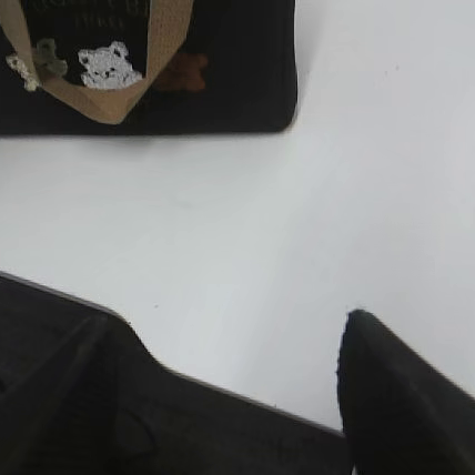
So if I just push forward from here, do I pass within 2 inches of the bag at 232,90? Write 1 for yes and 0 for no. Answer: 1
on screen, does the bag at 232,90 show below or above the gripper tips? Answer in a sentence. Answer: In the photo, the bag at 232,90 is above the gripper tips.
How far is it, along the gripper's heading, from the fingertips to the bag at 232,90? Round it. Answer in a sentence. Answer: Moving straight along its axis, the tool tip reaches the level of the bag at 232,90 after 28 centimeters.
